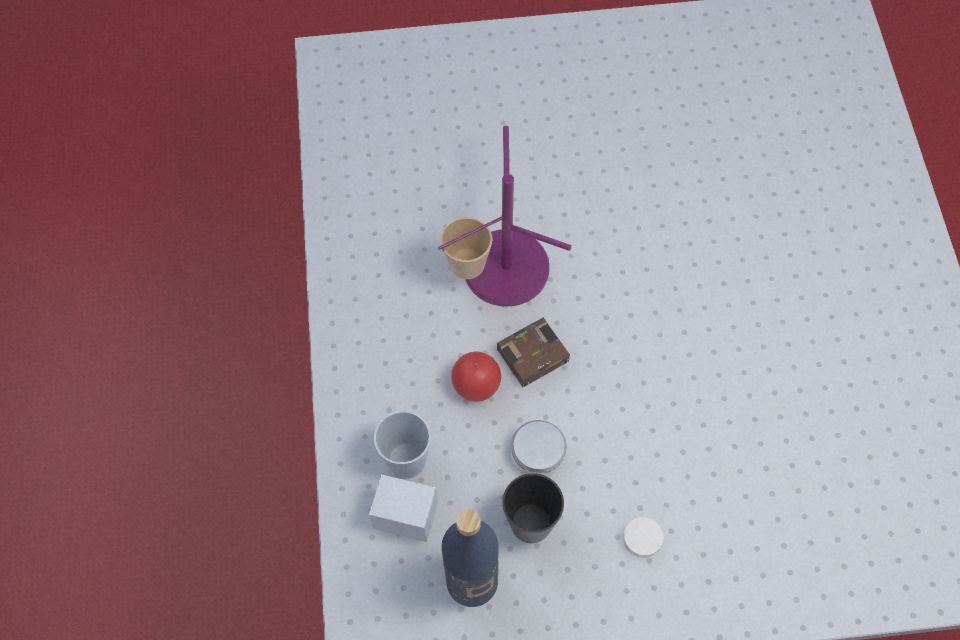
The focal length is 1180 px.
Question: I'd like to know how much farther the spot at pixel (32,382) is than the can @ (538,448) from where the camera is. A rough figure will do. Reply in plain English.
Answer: by 1.1 metres

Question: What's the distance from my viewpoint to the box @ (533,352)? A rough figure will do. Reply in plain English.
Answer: Roughly 1.9 metres.

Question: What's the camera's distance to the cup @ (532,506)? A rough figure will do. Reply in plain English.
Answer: The depth is 1.8 metres.

